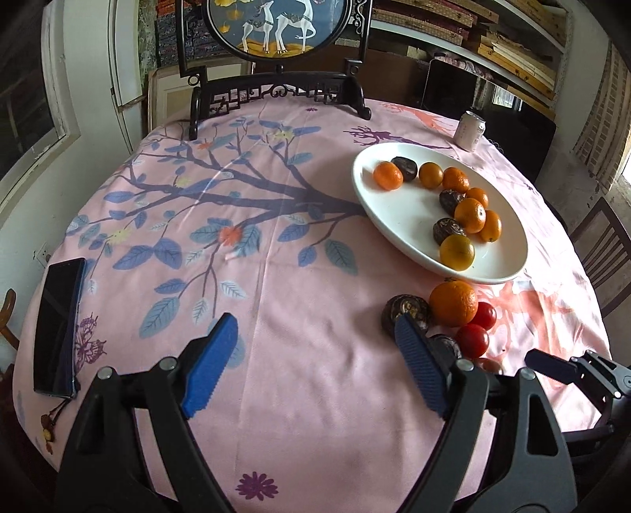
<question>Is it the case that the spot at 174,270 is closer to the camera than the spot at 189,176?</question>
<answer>Yes</answer>
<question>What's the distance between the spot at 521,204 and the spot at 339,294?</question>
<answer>Best guess: 421mm.</answer>
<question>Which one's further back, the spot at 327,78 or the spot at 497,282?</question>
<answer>My answer is the spot at 327,78.</answer>
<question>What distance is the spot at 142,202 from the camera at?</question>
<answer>Close to 258mm.</answer>
